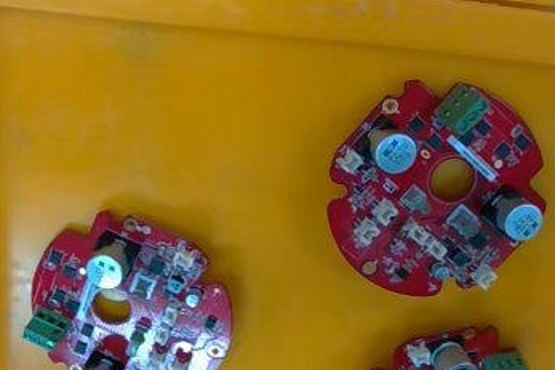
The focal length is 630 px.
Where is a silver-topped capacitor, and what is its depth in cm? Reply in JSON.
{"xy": [514, 217], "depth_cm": 24.8}
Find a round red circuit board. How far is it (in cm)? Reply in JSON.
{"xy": [160, 316], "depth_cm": 27.9}
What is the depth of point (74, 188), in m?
0.266
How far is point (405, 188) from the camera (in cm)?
25.7
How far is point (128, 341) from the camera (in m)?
0.285
